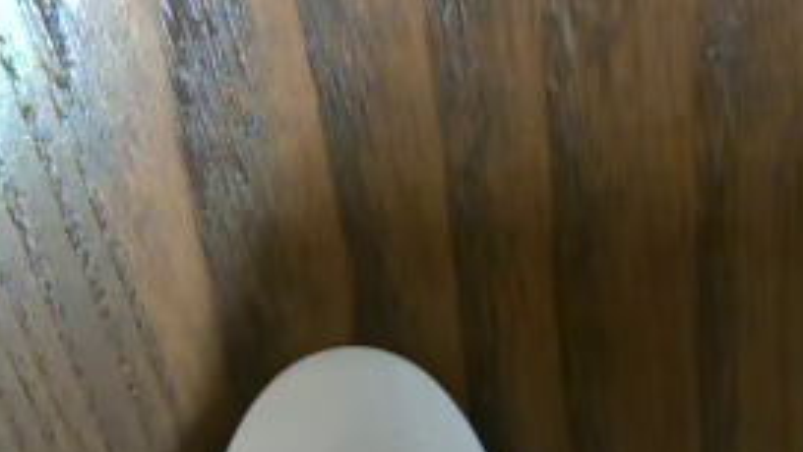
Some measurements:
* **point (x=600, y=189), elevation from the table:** 0 millimeters
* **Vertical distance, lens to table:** 81 millimeters
